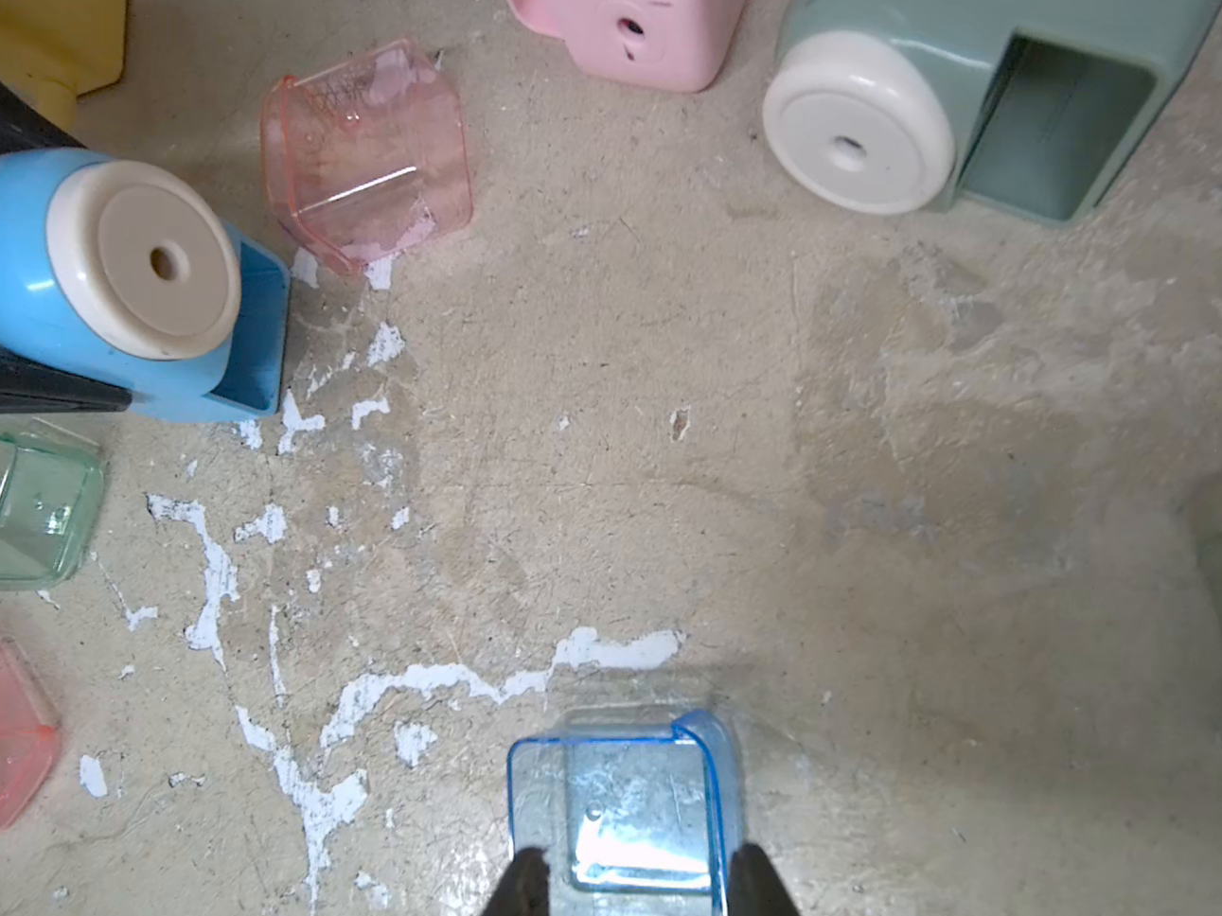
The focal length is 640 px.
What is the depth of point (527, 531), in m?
0.20
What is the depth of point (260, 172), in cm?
25.2
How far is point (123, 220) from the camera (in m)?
0.17
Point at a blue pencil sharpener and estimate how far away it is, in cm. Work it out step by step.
Location: (64, 258)
Opposite edges: (66, 370), (141, 162)
Apparent size = √((141 - 66)² + (370 - 162)²) = 221 px
Actual size ≈ 5.9 cm
Depth = focal length · actual size / apparent size = 640 · 5.9 / 221 = 17.1 cm
